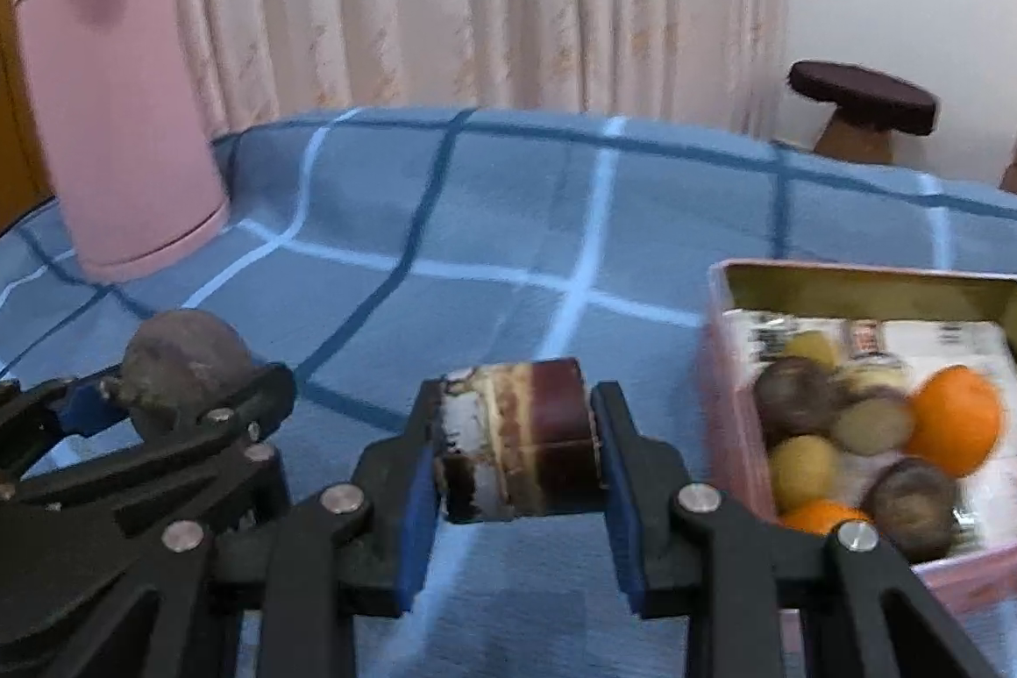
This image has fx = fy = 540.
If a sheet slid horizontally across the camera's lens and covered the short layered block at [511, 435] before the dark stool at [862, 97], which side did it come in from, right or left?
left
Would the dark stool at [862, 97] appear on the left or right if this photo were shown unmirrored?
right
